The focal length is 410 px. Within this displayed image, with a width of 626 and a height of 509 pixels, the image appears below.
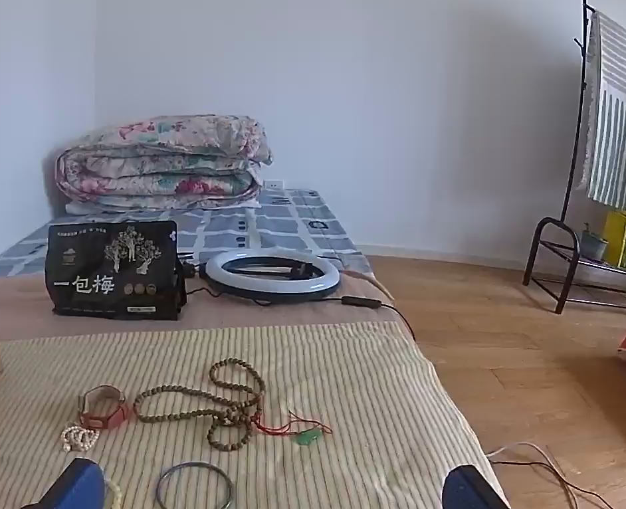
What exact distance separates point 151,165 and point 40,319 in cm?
83.9

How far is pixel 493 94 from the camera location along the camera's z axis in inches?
71.47

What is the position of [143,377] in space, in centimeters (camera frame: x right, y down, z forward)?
(-20.8, 14.6, 45.3)

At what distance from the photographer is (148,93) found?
5.335 ft

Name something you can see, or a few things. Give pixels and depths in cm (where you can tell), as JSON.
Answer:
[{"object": "ring light", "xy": [273, 274]}, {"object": "brown watch-like bracelet", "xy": [104, 407]}, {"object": "long brown bead necklace", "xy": [224, 405]}, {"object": "small white bead bracelet", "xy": [77, 437]}, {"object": "green pendant", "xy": [306, 434], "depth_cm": 39.8}, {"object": "black snack bag", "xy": [113, 270], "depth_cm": 59.1}]

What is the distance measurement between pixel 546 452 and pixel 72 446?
993 millimetres

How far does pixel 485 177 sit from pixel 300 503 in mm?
1980

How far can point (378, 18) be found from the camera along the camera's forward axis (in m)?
1.648

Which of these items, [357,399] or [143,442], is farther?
[357,399]

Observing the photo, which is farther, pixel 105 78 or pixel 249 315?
pixel 105 78

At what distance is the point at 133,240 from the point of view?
1.941 ft

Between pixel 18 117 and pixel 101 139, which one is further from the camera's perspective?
pixel 101 139

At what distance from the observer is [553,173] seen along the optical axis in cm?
197.7

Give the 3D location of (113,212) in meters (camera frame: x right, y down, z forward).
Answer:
(-0.675, -0.170, 1.292)

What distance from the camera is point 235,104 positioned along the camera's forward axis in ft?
5.599

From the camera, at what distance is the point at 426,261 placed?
2054 mm

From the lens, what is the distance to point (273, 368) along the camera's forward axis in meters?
0.500

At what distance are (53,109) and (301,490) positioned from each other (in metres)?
1.484
